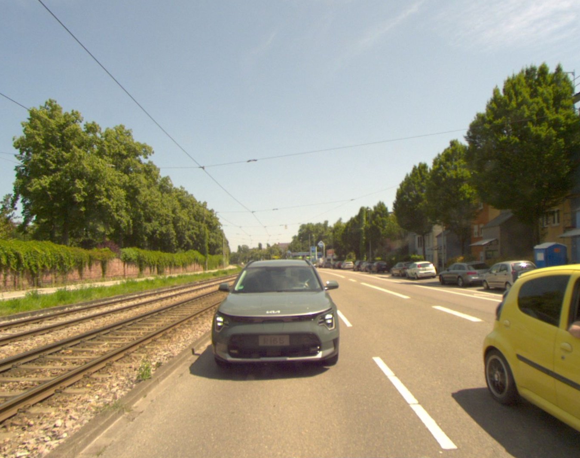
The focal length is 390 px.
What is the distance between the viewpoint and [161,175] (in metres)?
60.3

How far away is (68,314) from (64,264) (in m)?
14.5

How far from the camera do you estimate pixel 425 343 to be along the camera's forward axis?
7289mm

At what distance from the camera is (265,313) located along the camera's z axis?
5.25 m

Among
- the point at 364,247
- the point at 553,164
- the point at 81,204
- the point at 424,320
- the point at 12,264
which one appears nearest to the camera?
the point at 424,320

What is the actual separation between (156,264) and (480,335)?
4343 centimetres

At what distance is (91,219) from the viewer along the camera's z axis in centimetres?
3380

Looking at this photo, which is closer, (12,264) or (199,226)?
(12,264)

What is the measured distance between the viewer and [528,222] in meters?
25.5

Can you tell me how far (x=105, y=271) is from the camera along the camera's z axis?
3136 cm

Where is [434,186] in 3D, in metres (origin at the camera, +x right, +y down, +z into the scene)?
(13.29, -3.72, 36.40)

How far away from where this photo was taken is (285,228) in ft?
151

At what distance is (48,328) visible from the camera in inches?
441

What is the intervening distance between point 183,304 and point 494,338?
13.0 meters

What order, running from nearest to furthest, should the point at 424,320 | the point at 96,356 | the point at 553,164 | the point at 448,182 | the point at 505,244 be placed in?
the point at 96,356 → the point at 424,320 → the point at 553,164 → the point at 505,244 → the point at 448,182

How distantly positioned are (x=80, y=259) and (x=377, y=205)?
49.1 m

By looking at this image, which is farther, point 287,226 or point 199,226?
point 199,226

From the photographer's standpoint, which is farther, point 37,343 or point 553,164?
point 553,164

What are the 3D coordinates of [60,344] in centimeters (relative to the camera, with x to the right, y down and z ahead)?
(-519, 263, 872)

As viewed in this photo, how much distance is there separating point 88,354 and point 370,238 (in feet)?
198

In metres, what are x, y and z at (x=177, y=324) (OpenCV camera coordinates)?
(-3.25, 2.79, 11.17)

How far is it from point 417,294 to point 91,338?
44.2ft

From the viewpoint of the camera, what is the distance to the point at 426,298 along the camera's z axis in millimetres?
15585
